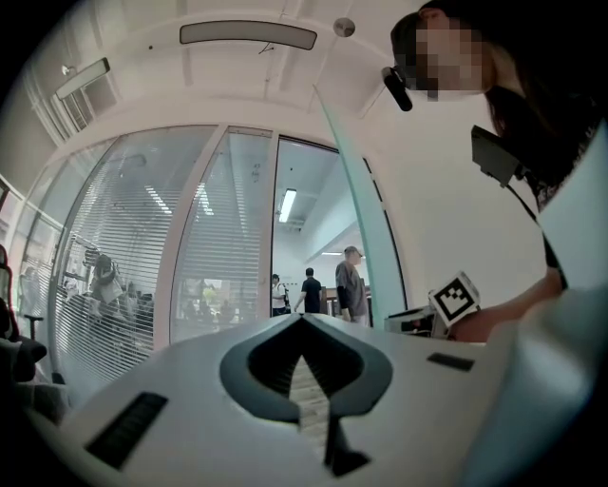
[request] What's the distance from my viewpoint to the surface at (430, 187) (centimeters)? A rough figure will do. Say it as you would aloud.
[reply] Ninety-one centimetres
[request] Locate an open doorway with one point.
[reply] (309, 238)
